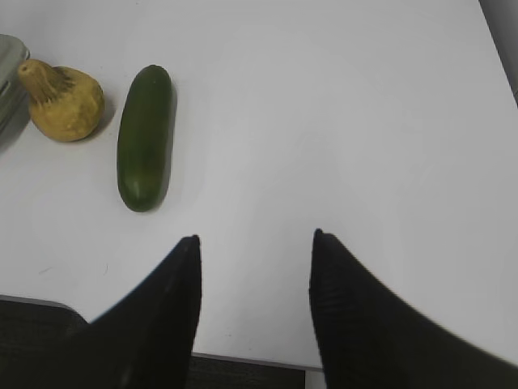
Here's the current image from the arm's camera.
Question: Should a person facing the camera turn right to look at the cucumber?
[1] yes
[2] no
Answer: [1]

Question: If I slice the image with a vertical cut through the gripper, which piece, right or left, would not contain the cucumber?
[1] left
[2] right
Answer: [2]

